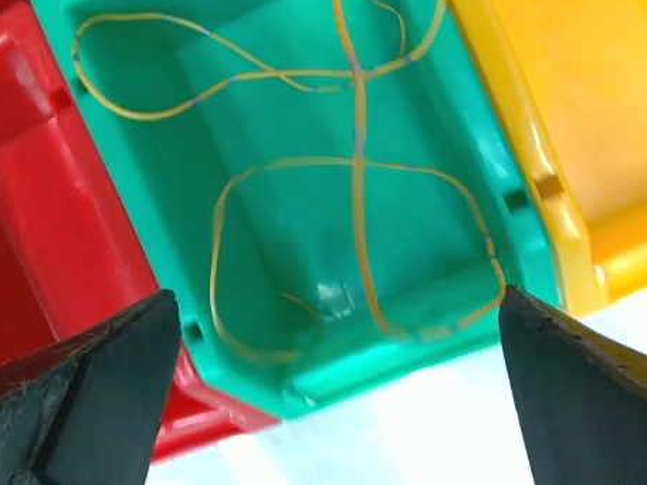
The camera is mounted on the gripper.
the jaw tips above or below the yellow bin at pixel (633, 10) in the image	below
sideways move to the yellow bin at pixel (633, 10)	11.7 cm right
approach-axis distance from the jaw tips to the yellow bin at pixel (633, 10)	12.9 cm
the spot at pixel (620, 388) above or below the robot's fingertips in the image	below
